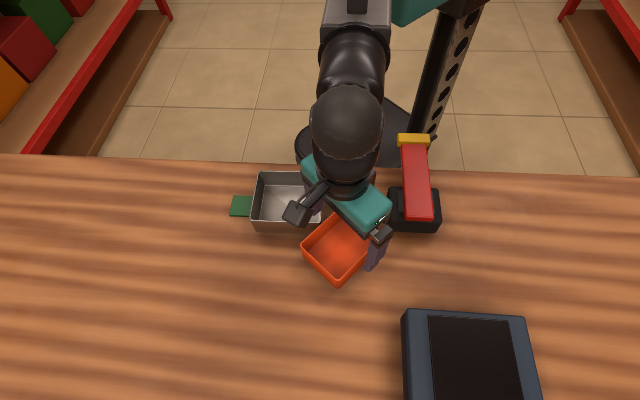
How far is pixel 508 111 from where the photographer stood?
1.874 metres

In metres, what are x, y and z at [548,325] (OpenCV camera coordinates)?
(0.390, 0.214, 0.546)

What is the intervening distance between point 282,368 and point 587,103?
228.1 centimetres

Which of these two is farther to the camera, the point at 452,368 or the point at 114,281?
the point at 114,281

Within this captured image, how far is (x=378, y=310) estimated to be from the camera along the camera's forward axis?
571mm

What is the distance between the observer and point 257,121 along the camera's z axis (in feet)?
6.315

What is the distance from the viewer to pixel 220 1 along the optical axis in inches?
103.99

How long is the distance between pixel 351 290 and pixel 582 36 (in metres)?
2.570

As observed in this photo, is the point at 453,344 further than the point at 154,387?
No

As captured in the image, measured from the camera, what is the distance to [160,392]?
521mm

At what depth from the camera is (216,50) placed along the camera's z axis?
2303 millimetres

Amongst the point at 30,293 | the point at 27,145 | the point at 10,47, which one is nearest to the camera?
the point at 30,293

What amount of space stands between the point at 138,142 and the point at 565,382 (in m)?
2.100

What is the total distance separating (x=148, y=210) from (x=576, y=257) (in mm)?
869

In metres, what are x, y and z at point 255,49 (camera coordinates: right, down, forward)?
(-0.462, -1.078, 2.288)

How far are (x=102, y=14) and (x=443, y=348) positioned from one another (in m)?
2.557

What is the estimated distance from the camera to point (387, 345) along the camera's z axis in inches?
21.30

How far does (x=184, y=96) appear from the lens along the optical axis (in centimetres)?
206.8

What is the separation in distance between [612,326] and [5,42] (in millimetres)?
2433

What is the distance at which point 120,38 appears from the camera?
7.645ft

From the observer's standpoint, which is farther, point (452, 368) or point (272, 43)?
point (272, 43)

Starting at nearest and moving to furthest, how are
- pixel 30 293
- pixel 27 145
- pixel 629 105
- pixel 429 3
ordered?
pixel 30 293, pixel 429 3, pixel 27 145, pixel 629 105

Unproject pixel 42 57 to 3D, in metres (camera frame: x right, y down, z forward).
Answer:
(-1.490, -0.765, 1.715)
